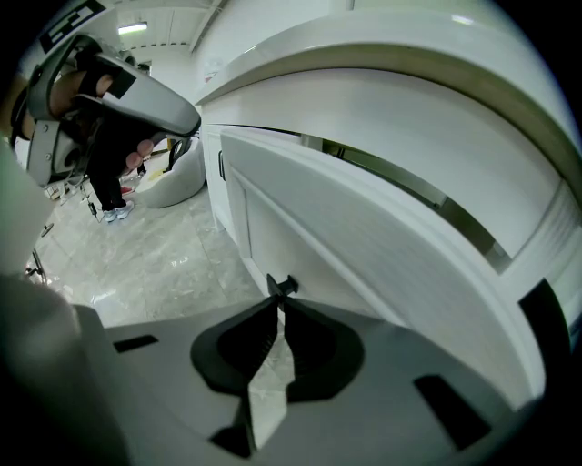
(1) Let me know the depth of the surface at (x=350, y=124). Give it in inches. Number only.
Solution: 4.4
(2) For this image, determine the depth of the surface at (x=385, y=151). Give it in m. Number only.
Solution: 0.098
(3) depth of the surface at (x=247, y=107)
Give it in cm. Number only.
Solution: 22.3
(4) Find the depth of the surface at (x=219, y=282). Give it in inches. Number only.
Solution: 25.3
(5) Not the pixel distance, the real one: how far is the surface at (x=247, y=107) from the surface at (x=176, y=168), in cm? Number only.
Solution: 114.3
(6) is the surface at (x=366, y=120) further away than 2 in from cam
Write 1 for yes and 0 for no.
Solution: 1
